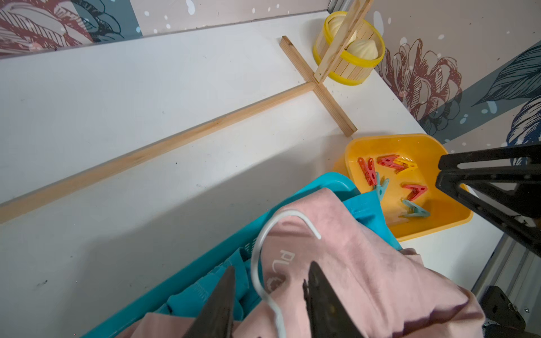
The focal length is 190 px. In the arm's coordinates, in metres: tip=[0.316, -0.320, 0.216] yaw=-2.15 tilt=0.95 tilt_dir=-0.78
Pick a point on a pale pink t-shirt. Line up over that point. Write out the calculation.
Pale pink t-shirt: pixel (365, 262)
Where the gripper would land: (249, 269)
Error right in the picture ≈ 0.112 m
Error up in the picture ≈ 0.005 m
Picture right, in the arm's axes = (cos(yaw), sin(yaw)) = (cos(-2.15), sin(-2.15)) = (-0.547, -0.837)
Picture up, in the arm's axes = (-sin(yaw), cos(yaw)) = (0.837, -0.547)
Move = error right × picture right + error up × picture up = 0.112 × (-0.547, -0.837) + 0.005 × (0.837, -0.547) = (-0.057, -0.096) m
Goal = tip + move = (0.316, -0.320) + (-0.057, -0.096) = (0.259, -0.416) m
Length of the move = √((-0.057)² + (-0.096)²) = 0.112 m
Lined up to begin with (within 0.02 m)? 0.112 ≥ 0.02, so no
